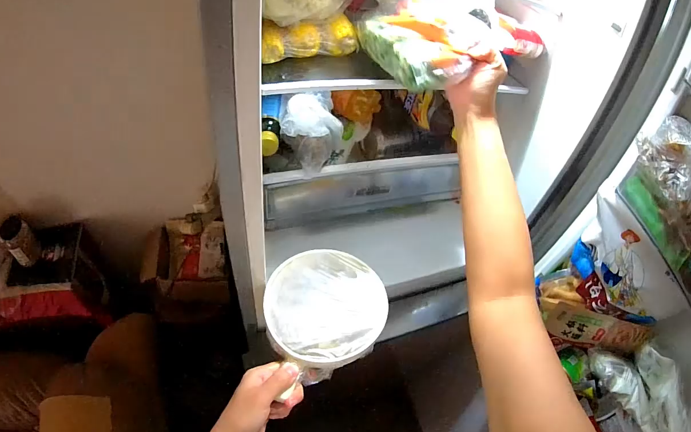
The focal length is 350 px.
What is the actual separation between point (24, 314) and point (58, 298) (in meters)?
0.146

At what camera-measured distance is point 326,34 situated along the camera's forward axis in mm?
403

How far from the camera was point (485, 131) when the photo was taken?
1.246 feet

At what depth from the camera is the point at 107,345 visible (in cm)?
67.3

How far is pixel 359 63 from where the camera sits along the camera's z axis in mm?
433

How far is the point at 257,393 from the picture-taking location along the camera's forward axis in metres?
0.336

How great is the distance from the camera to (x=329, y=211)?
1.822 ft

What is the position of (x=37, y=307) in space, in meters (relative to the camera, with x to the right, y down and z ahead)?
(-0.927, 0.278, 0.737)

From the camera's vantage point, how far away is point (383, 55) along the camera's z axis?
0.359 meters

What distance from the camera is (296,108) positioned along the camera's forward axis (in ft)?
1.278

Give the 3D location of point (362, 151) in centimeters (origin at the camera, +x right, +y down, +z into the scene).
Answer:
(3.2, -12.0, 65.5)

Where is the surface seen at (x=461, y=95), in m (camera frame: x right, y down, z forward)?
(0.139, -0.140, 0.381)

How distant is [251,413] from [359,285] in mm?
205

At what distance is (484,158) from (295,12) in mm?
273

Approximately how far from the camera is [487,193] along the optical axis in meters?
0.370

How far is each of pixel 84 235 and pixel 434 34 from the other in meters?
1.064
